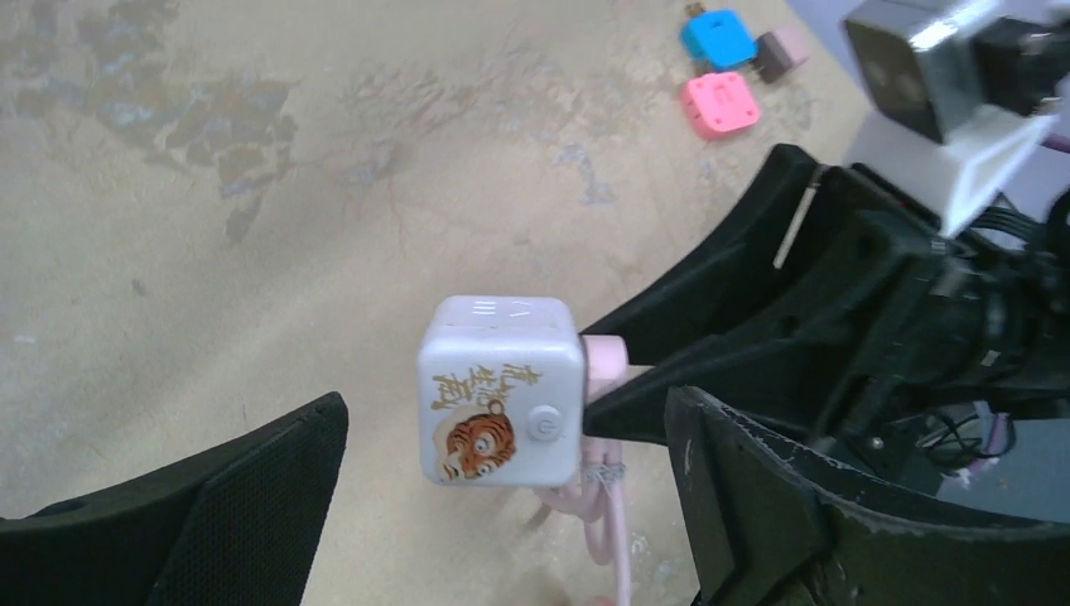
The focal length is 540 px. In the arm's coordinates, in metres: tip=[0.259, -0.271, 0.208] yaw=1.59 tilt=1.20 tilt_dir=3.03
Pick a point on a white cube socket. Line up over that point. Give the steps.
White cube socket: pixel (502, 360)
Going straight down, the gripper lands at: (484, 414)
Gap right in the picture ≈ 0.003 m
Gap up in the picture ≈ 0.016 m
Picture right, in the arm's axes = (cos(yaw), sin(yaw)) = (cos(1.59), sin(1.59)) = (-0.019, 1.000)
Picture up, in the arm's axes = (-sin(yaw), cos(yaw)) = (-1.000, -0.019)
Move = gap right × picture right + gap up × picture up = 0.003 × (-0.019, 1.000) + 0.016 × (-1.000, -0.019) = (-0.016, 0.003) m
New position = tip + move = (0.259, -0.271) + (-0.016, 0.003) = (0.243, -0.268) m
Distance to move = √((-0.016)² + 0.003²) = 0.016 m
Already lined up (within 0.02 m)? 0.016 < 0.02, so yes
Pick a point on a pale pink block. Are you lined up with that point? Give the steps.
Pale pink block: pixel (718, 101)
Going straight down, the gripper lands at: (484, 414)
Gap right in the picture ≈ 0.228 m
Gap up in the picture ≈ 0.298 m
Picture right, in the arm's axes = (cos(yaw), sin(yaw)) = (cos(1.59), sin(1.59)) = (-0.019, 1.000)
Picture up, in the arm's axes = (-sin(yaw), cos(yaw)) = (-1.000, -0.019)
Move = gap right × picture right + gap up × picture up = 0.228 × (-0.019, 1.000) + 0.298 × (-1.000, -0.019) = (-0.302, 0.222) m
New position = tip + move = (0.259, -0.271) + (-0.302, 0.222) = (-0.043, -0.049) m
Distance to move = √((-0.302)² + 0.222²) = 0.375 m
Lined up (within 0.02 m)? 0.375 ≥ 0.02, so no
